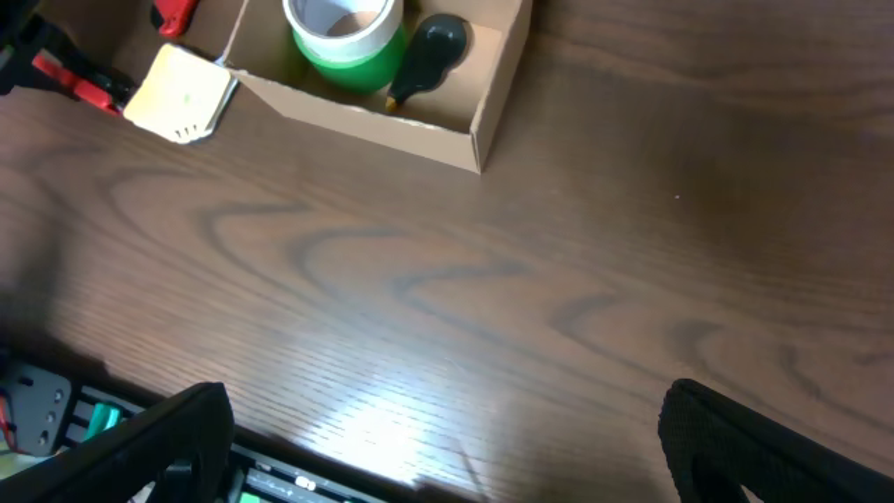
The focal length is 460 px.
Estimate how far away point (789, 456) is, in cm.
6.1
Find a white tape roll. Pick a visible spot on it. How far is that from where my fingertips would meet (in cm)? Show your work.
Where the fingertips would meet: pixel (442, 416), depth ≈ 9.5 cm
White tape roll: pixel (327, 48), depth ≈ 30.7 cm
Ahead = object depth - fingertip depth = 30.7 - 9.5 = 21.2 cm
Right of the fingertips ≈ -7.8 cm
Down from the fingertips ≈ -17.2 cm
Distance = √(ahead² + right² + down²) = √(21.2² + (-7.8)² + (-17.2)²) = 28.4 cm
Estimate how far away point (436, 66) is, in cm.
38.9
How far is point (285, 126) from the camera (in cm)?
41.5
